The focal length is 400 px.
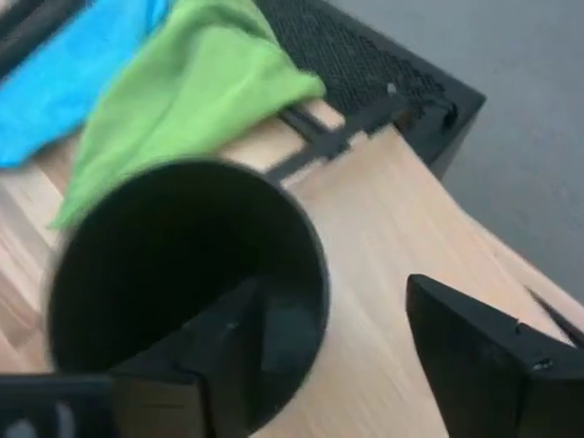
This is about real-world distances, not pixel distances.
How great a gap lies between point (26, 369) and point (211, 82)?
347mm

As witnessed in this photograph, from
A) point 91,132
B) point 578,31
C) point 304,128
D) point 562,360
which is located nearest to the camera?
point 562,360

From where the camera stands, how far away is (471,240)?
0.221 meters

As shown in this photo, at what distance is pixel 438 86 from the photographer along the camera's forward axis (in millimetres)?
717

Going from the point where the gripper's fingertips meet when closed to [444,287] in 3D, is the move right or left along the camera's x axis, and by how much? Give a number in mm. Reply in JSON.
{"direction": "right", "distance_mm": 25}

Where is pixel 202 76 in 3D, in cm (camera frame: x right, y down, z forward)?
(-9.9, -15.8, 43.8)

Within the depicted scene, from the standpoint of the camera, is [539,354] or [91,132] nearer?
[539,354]

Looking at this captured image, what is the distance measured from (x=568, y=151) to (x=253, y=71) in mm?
1235

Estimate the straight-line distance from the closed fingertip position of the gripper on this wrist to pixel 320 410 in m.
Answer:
0.128

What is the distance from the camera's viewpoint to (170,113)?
445mm

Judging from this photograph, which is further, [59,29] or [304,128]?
[59,29]

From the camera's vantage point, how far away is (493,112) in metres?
1.317

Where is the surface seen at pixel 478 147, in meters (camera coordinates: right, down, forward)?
(0.614, -0.234, 1.286)

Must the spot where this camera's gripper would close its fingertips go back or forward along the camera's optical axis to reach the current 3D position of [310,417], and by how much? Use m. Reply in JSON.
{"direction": "forward", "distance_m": 0.098}

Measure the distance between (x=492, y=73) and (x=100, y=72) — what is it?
4.366 ft

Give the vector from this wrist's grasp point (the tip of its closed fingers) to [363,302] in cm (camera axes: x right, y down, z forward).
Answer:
(2.8, 2.7, 11.2)

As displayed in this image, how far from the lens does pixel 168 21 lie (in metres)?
0.439

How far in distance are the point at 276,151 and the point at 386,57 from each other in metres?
0.452

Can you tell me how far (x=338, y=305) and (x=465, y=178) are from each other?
118.1cm

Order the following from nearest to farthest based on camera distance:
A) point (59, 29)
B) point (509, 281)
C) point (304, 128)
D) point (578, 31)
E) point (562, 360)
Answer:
point (562, 360) < point (509, 281) < point (304, 128) < point (59, 29) < point (578, 31)

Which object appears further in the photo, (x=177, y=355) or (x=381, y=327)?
(x=381, y=327)

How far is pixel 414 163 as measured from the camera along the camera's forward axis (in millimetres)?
239

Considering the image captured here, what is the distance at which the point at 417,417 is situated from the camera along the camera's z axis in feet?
0.657

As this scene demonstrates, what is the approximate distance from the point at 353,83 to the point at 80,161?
50.0cm

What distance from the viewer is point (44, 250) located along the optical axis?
1.393 feet

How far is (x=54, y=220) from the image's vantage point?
1.411 feet

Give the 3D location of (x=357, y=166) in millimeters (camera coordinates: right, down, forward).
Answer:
(40, -33, 244)
